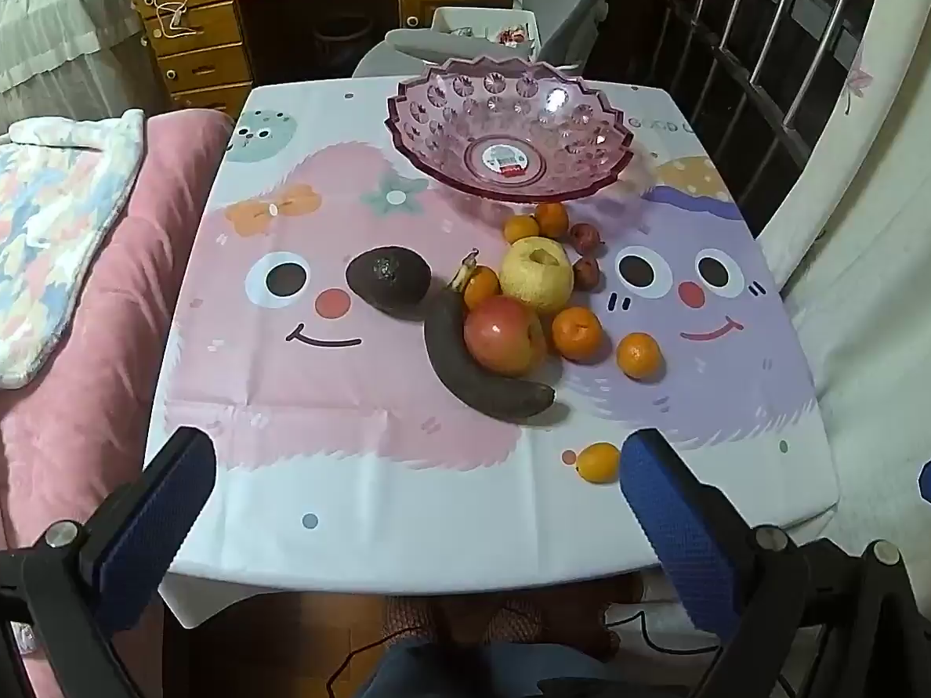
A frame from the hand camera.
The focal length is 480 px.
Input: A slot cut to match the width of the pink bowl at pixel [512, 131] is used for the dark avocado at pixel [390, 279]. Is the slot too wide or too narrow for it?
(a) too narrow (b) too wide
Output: b
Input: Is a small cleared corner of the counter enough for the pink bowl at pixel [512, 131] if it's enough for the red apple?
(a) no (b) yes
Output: a
